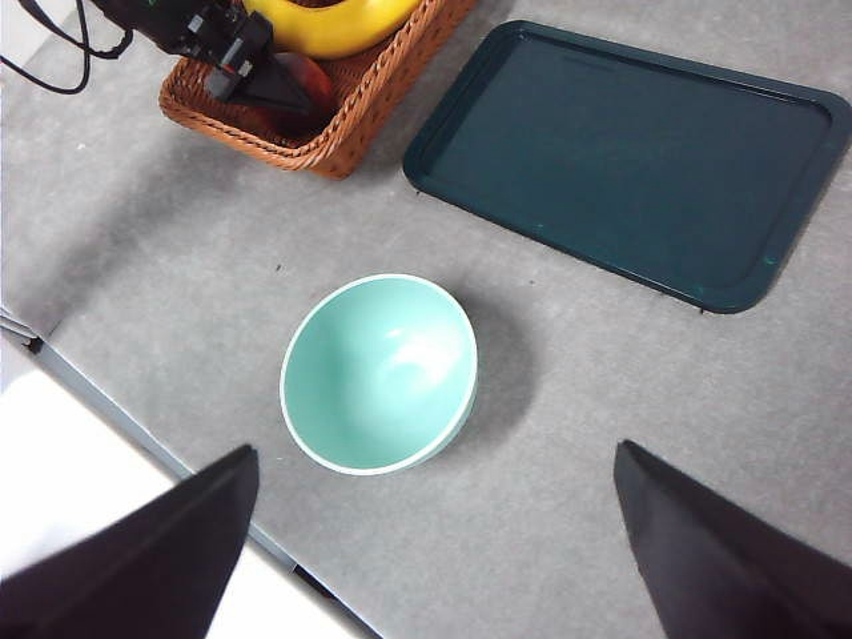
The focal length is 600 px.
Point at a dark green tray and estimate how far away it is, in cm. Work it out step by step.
Pixel: (639, 160)
Endpoints: (459, 74), (808, 218)
Size in the image = sqrt((808 - 459)^2 + (218 - 74)^2) = 378 px
Actual size ≈ 27.0 cm
Distance = focal length * actual size / size in the image = 600 * 27.0 / 378 = 42.9 cm
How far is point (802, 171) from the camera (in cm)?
36.4
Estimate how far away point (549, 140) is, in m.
0.430
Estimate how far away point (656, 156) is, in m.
0.398
